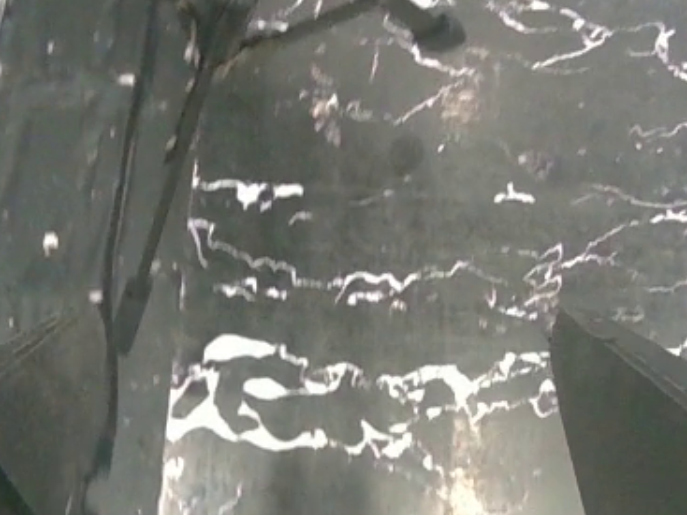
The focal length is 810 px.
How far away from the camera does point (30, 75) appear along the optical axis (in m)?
0.34

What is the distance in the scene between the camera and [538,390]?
31.0 cm

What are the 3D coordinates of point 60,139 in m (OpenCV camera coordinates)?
(-0.118, -0.049, 0.335)

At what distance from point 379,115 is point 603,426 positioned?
0.24 m

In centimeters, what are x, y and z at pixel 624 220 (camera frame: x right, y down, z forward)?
(11.5, -1.6, 33.4)

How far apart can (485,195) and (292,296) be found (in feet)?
0.29

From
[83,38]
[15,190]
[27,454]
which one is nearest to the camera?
[27,454]

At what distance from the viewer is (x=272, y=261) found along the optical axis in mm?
321

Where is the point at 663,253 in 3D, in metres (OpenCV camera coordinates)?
(0.130, -0.002, 0.330)

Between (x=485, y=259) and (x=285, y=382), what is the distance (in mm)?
93

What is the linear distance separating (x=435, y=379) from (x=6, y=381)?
0.22 metres

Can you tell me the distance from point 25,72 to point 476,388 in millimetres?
229

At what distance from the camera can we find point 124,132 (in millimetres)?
338

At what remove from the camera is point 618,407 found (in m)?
0.12

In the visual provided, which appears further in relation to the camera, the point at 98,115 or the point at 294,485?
the point at 98,115

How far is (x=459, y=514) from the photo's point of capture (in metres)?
0.30

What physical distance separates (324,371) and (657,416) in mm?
214

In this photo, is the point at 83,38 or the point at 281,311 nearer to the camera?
the point at 281,311

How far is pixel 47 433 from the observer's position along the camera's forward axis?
12.1cm

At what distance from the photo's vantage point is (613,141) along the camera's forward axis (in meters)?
0.34

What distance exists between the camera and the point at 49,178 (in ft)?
1.08

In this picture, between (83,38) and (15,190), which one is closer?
(15,190)

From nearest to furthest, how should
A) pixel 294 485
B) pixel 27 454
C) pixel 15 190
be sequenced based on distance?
1. pixel 27 454
2. pixel 294 485
3. pixel 15 190
